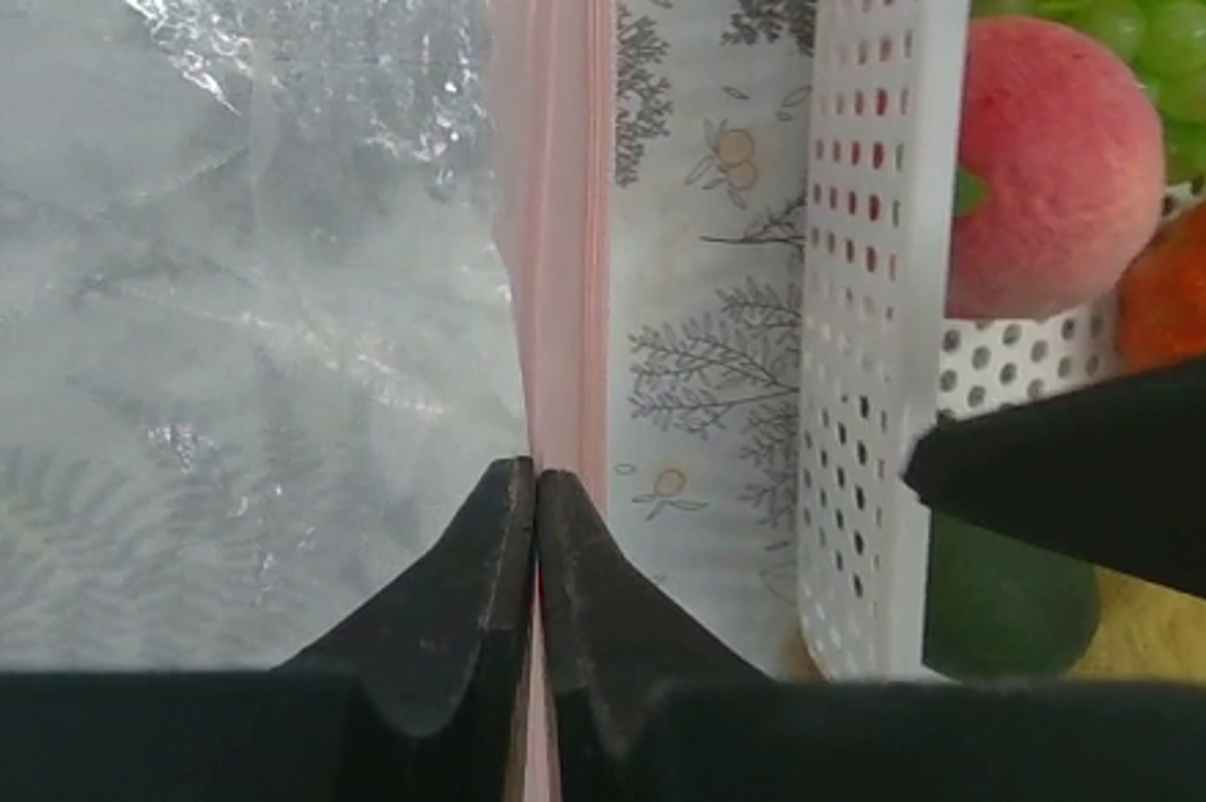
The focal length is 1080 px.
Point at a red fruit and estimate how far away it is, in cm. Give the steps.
Pixel: (1064, 133)
Edge pixels: (1049, 313), (1072, 31)
Apparent span = sqrt((1072 - 1049)**2 + (313 - 31)**2) = 283 px
Actual span ~ 6.2 cm
Distance from the camera = focal length * actual span / apparent span = 1080 * 6.2 / 283 = 23.7 cm
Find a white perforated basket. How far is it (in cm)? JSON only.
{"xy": [885, 363], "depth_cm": 22.4}
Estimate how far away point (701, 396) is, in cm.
30.0
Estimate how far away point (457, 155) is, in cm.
26.4
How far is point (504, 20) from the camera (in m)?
0.260
